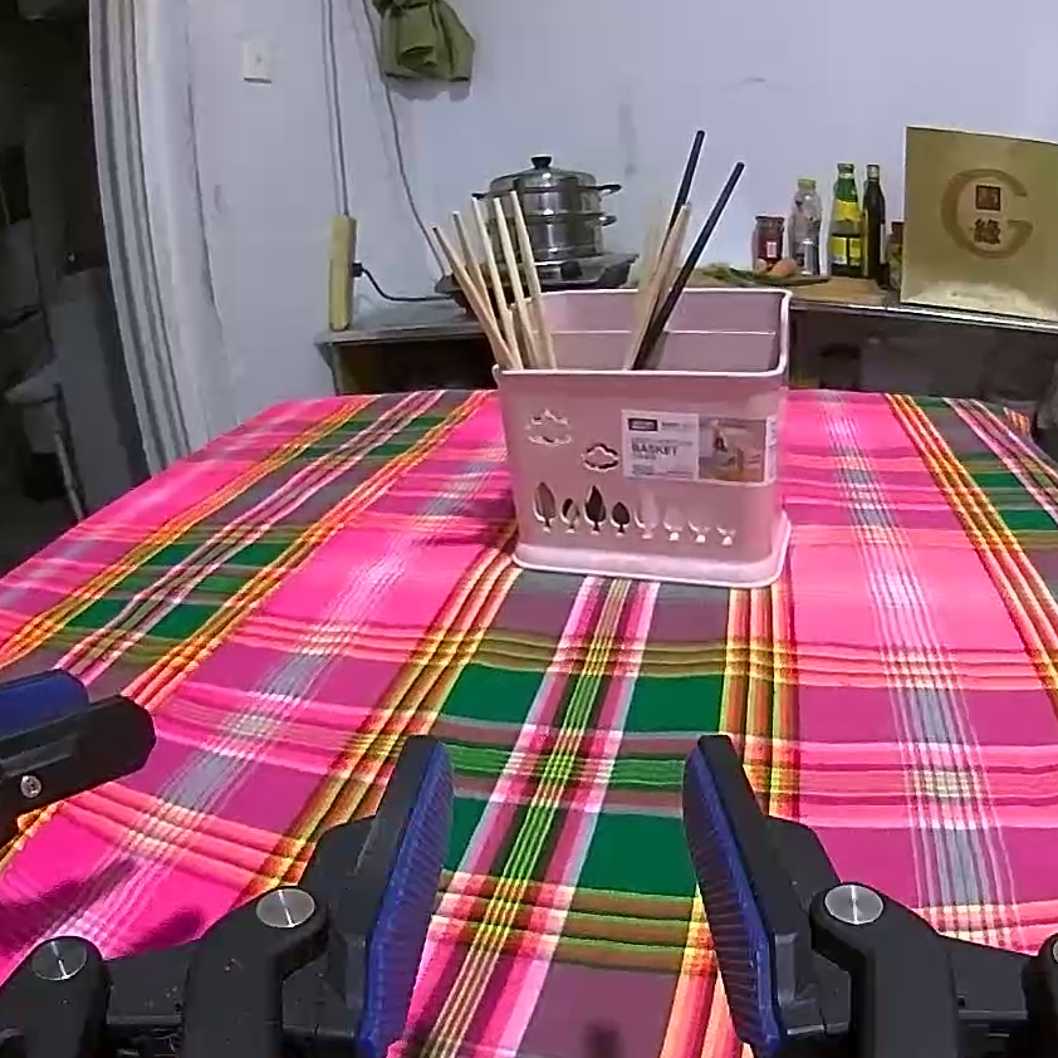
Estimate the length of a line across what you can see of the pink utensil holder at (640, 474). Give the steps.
Real span ≈ 13.8 cm
Edges: (507, 437), (778, 437)
Apparent span = 778 - 507 = 271 px
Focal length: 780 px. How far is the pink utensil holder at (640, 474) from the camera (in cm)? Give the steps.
Distance = focal length · real span / apparent span = 780 · 13.8 / 271 = 39.7 cm
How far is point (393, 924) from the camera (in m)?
0.078
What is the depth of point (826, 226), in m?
1.500
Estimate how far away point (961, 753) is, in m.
0.255
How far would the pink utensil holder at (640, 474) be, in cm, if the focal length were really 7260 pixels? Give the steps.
Distance = focal length · real span / apparent span = 7260 · 13.8 / 271 = 369.7 cm
